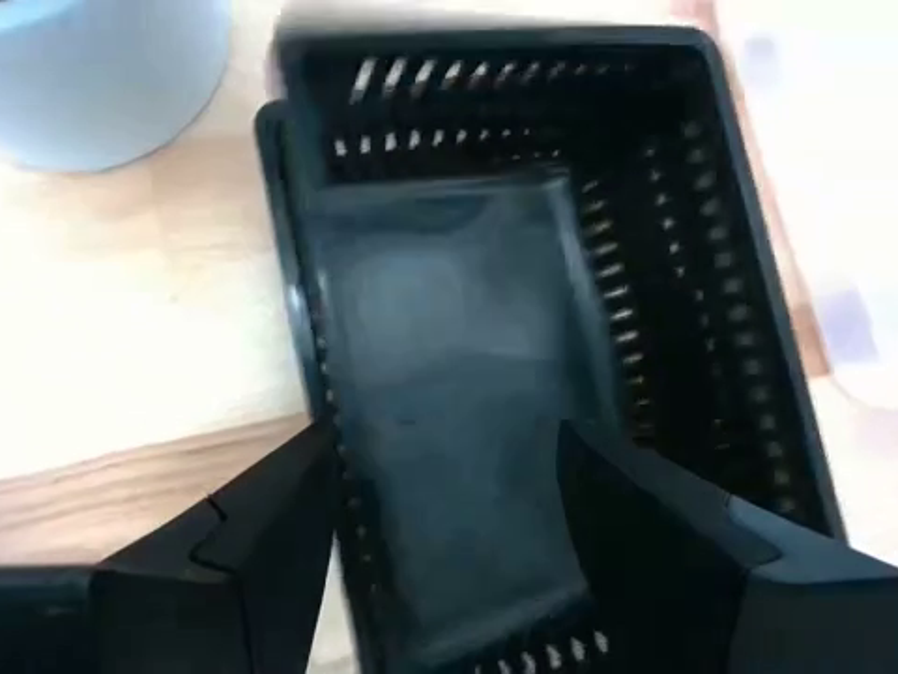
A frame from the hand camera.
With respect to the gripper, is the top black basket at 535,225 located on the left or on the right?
Right
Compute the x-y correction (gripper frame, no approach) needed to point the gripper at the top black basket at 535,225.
Right by 0.039 m, up by 0.023 m
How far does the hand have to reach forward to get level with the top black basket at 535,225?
Approximately 0.111 m
